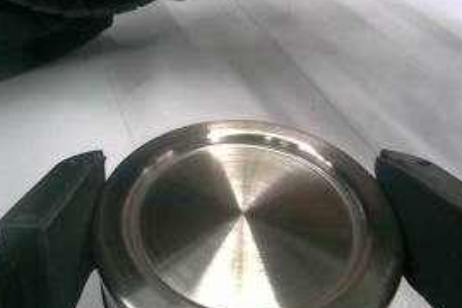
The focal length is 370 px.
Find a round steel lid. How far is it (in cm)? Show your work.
Position in the image: (248, 236)
Opposite edges: (96, 240), (399, 237)
Size in the image = √((399 − 96)² + (240 − 237)²) = 303 px
True size ≈ 6.4 cm
Depth = focal length × true size / size in the image = 370 × 6.4 / 303 = 7.8 cm
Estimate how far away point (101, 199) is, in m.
0.084
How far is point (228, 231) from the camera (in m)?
0.079
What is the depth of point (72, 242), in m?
0.074
